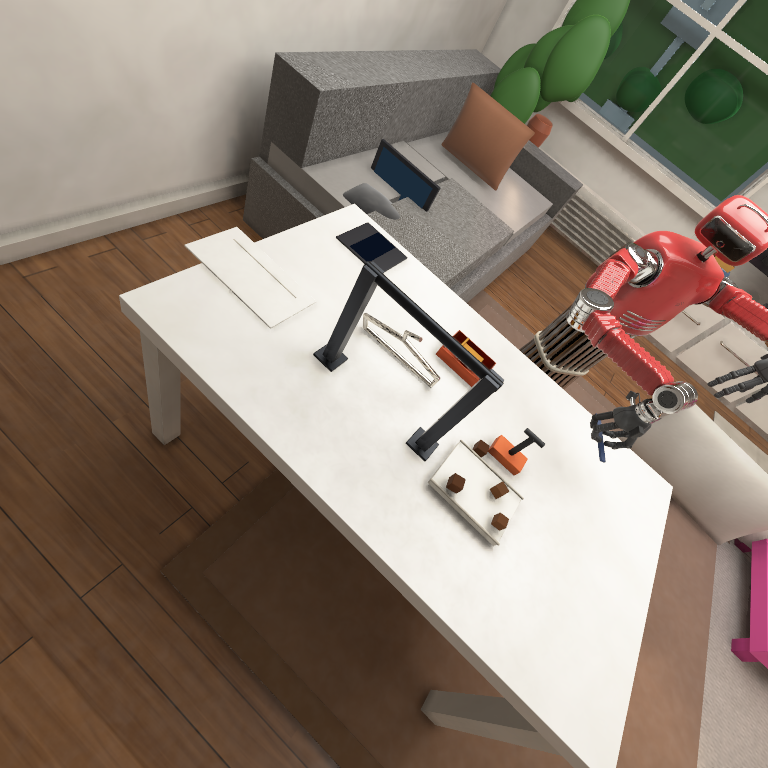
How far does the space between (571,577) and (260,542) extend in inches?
40.48

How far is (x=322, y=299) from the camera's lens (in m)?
1.23

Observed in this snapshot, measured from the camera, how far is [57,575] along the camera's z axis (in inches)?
49.61

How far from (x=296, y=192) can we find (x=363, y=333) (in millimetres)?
1237

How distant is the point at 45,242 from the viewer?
69.66 inches

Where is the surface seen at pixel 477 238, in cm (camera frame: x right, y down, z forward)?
(50.6, -78.7, 224.2)

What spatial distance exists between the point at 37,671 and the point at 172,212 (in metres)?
1.99

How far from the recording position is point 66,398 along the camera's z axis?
1528 mm

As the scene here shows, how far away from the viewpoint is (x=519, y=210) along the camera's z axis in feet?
8.92

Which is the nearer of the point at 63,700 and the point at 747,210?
the point at 63,700

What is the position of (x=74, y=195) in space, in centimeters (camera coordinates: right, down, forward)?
(-133.2, -81.1, 178.3)

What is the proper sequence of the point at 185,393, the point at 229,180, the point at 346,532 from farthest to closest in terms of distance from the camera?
the point at 229,180, the point at 185,393, the point at 346,532

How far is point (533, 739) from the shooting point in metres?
0.99

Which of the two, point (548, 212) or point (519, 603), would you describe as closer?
point (519, 603)

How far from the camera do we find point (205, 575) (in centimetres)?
138.1

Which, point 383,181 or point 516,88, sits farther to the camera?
point 516,88

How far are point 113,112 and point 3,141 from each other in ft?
1.32

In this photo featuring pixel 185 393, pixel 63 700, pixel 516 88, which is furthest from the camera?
pixel 516 88

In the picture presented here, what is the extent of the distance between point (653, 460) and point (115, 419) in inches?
108.32

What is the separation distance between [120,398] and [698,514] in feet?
9.93

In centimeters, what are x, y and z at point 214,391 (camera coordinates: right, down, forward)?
(-38.8, 1.7, 94.9)

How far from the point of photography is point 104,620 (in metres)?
1.25

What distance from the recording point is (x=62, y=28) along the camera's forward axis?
1.36 m
